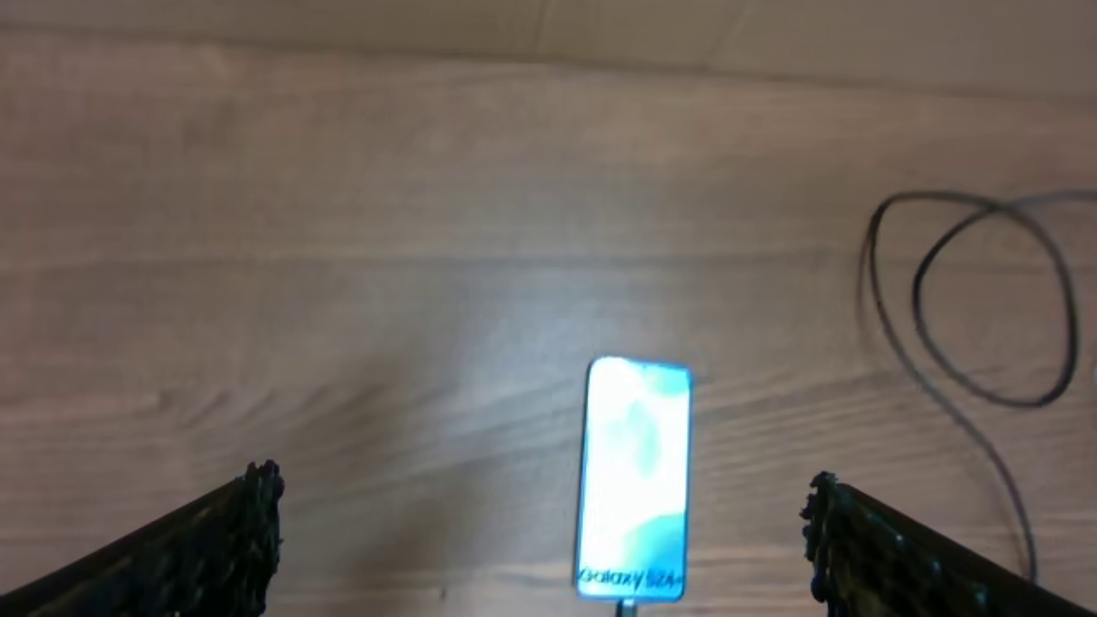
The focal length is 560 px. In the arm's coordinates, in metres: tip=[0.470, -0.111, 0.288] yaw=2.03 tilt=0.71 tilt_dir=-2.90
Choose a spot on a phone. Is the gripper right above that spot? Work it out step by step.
Phone: pixel (635, 477)
Spot straight below the gripper: (467, 457)
Offset right in the image ≈ 0.115 m
Offset up in the image ≈ -0.012 m
Image right, in the arm's axes = (cos(yaw), sin(yaw)) = (cos(2.03), sin(2.03)) = (-0.443, 0.896)
Image up, in the arm's axes = (-sin(yaw), cos(yaw)) = (-0.896, -0.443)
Move = offset right · image right + offset up · image up = 0.115 · (-0.443, 0.896) + (-0.012) · (-0.896, -0.443) = (-0.040, 0.108) m
Goal = tip + move = (0.470, -0.111) + (-0.040, 0.108) = (0.430, -0.003) m
Length of the move = √((-0.040)² + 0.108²) = 0.115 m
Lined up (within 0.02 m)? 0.115 ≥ 0.02, so no
